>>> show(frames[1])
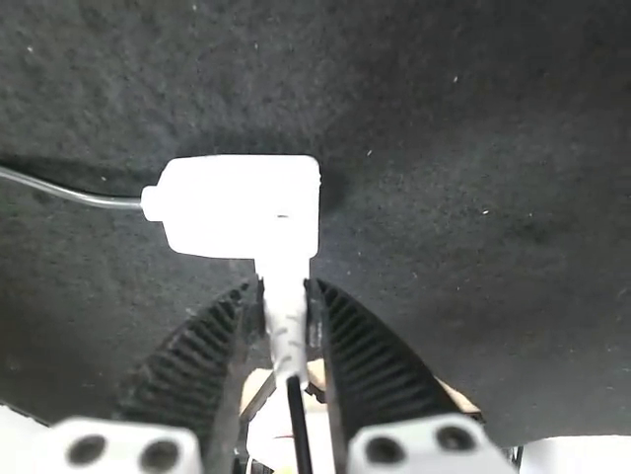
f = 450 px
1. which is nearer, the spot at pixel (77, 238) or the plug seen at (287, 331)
the plug seen at (287, 331)
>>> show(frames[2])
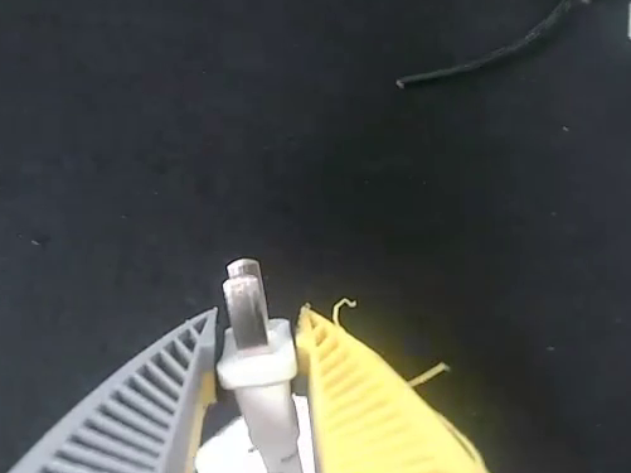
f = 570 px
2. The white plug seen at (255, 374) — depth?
about 11.9 centimeters
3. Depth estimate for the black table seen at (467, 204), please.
about 20.8 centimeters
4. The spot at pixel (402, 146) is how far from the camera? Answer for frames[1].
about 14.1 centimeters
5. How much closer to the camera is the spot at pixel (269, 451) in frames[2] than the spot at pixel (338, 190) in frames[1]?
2.3 centimeters
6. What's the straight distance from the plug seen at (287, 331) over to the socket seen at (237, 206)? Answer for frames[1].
about 4.1 centimeters
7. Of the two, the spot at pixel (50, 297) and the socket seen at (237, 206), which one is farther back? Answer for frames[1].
the spot at pixel (50, 297)
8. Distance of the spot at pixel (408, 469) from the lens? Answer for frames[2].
about 8.4 centimeters
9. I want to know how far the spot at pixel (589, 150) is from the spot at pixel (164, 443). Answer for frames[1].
about 14.2 centimeters
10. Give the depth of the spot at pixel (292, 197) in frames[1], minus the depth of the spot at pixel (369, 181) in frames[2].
-7.4 centimeters
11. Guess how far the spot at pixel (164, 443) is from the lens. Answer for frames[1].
about 7.5 centimeters
